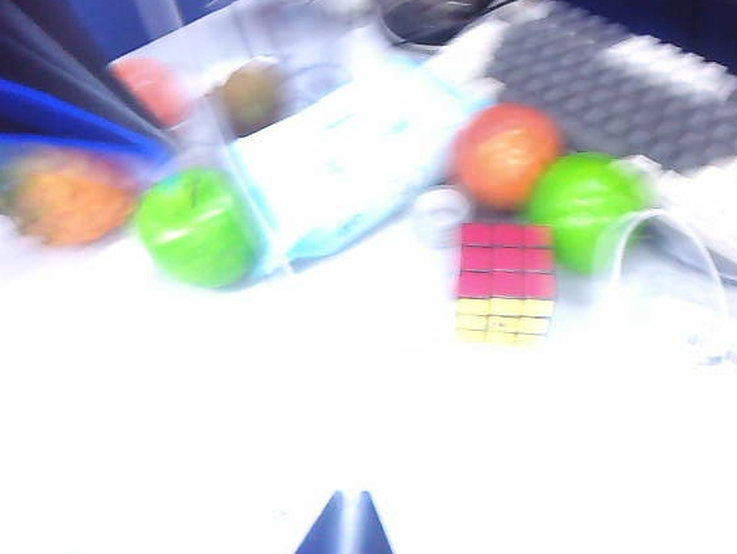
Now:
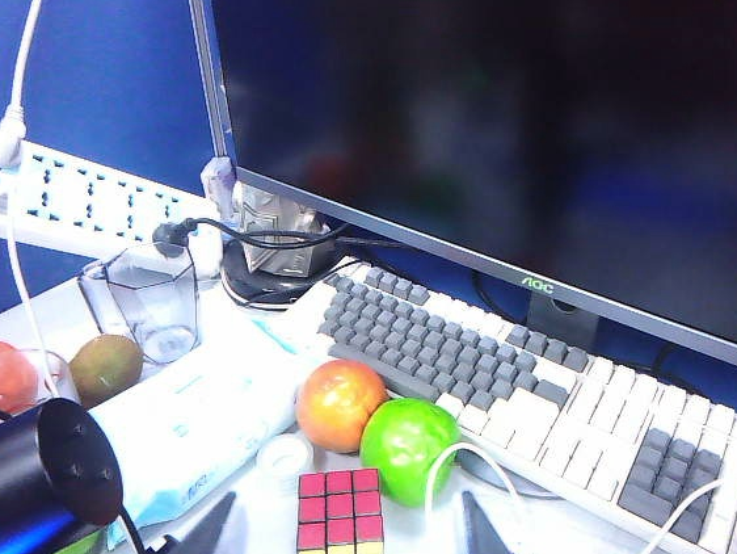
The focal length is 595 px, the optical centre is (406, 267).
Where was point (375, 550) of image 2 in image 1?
[544, 310]
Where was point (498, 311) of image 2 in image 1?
[724, 61]
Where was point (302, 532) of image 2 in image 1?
[463, 280]
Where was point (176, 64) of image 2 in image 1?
out of view
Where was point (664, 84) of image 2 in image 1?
out of view
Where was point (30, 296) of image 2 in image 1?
[185, 22]
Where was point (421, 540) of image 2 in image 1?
[596, 308]
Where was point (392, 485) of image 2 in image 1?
[567, 245]
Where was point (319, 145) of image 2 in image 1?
out of view
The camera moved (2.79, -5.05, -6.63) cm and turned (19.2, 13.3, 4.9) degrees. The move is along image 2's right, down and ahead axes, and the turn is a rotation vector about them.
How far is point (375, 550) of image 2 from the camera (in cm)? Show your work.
Match in image 1: (544, 310)
Lens distortion: small
Without the rotation = (544, 310) rotated by (-19.2, -13.3, -4.9) degrees = (420, 513)
Parallax in x = 420 - 375 = 45 px
Pixels from centre = 420 - 406 = 14 px
Depth = (focal length * move right - pixels from centre * move ahead) / parallax = (595 * 2.79 - 14 * (-6.63)) / 45 = (1660.05 - (-92.82)) / 45 = 1752.87 / 45 = 39.0 cm
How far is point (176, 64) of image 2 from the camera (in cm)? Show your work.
Match in image 1: out of view, so can't triangulate
Depth ≈ 72.2 cm
